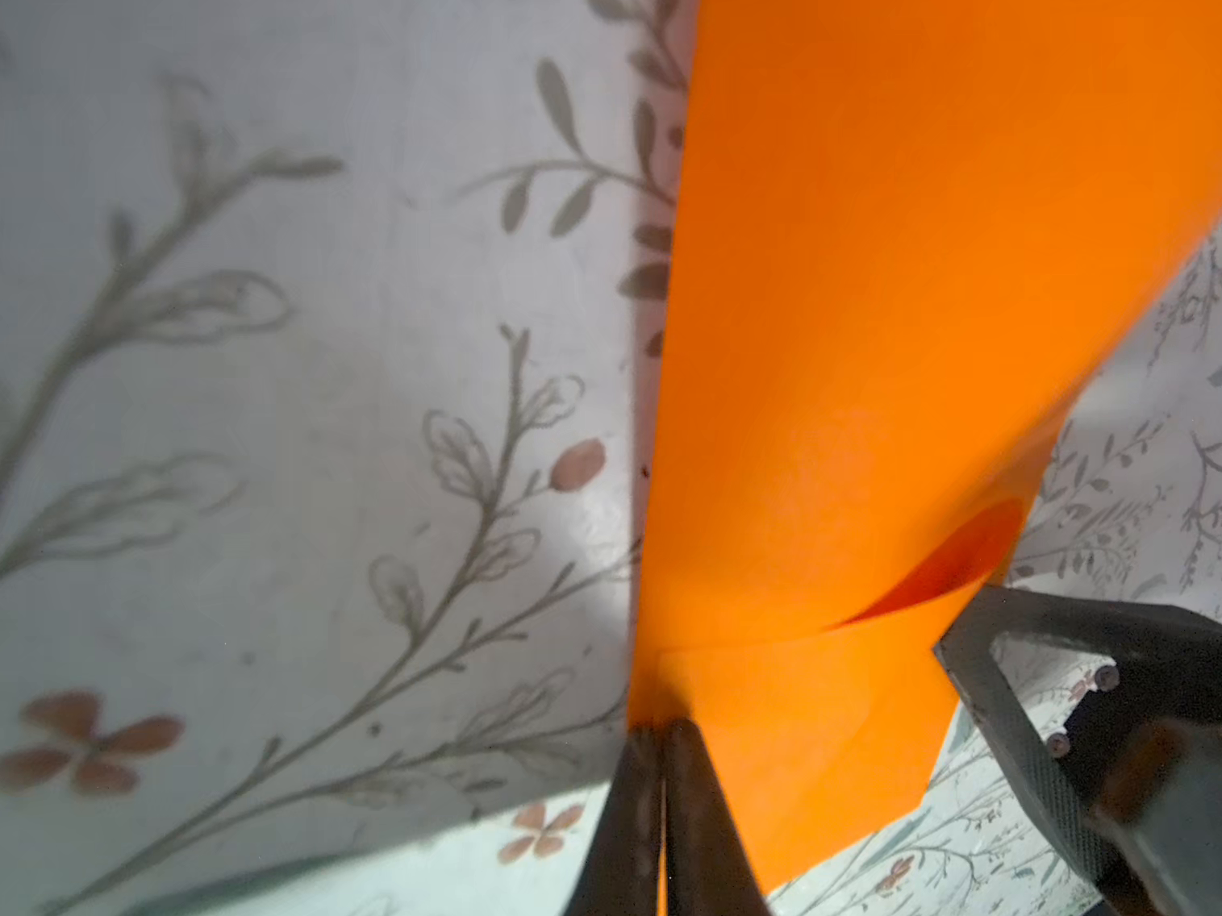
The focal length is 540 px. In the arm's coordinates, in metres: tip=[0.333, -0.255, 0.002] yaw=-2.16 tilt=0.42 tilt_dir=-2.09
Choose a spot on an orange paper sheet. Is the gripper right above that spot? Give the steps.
Orange paper sheet: pixel (1082, 97)
Where the gripper would land: (655, 739)
Error right in the image ~ 0.065 m
Error up in the image ~ 0.095 m
Image right, in the arm's axes = (cos(yaw), sin(yaw)) = (cos(-2.16), sin(-2.16)) = (-0.556, -0.831)
Image up, in the arm's axes = (-sin(yaw), cos(yaw)) = (0.831, -0.556)
Move = error right * image right + error up * image up = 0.065 * (-0.556, -0.831) + 0.095 * (0.831, -0.556) = (0.043, -0.107) m
Goal = tip + move = (0.333, -0.255) + (0.043, -0.107) = (0.376, -0.362) m
Distance to move = sqrt(0.043**2 + (-0.107)**2) = 0.115 m
Lined up (within 0.02 m)? 0.115 >= 0.02, so no
